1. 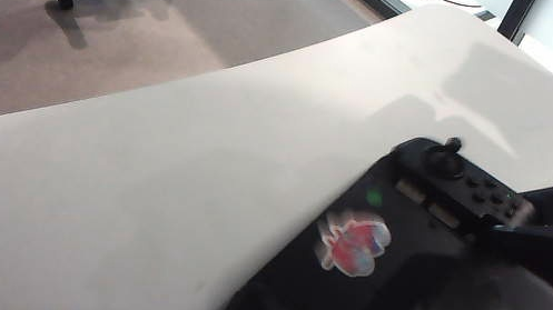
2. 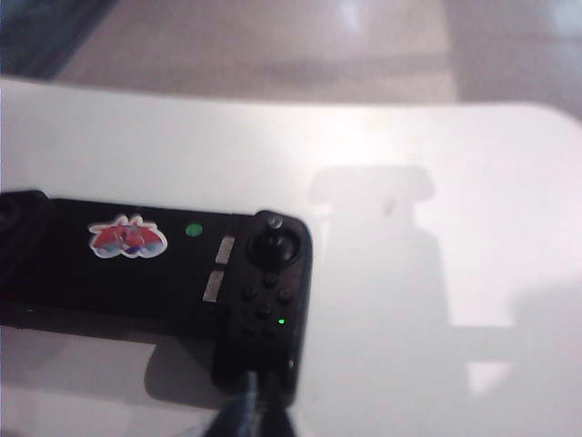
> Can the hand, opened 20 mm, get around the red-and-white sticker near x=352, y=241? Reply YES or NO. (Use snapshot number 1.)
NO.
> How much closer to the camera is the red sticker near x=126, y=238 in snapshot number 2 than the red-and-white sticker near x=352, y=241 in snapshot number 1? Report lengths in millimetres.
66 mm.
